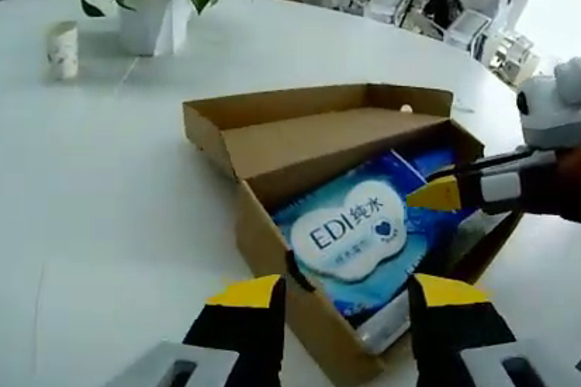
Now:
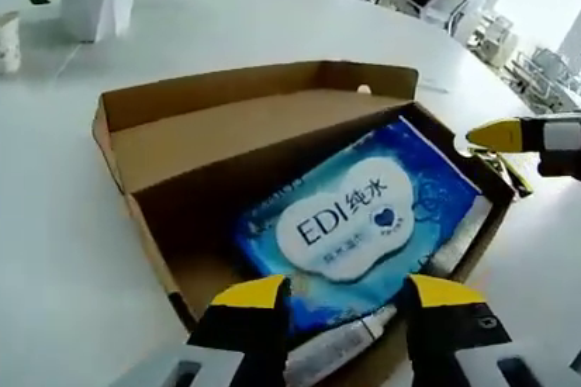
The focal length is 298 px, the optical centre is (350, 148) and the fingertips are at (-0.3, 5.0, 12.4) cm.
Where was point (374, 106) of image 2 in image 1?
[416, 122]
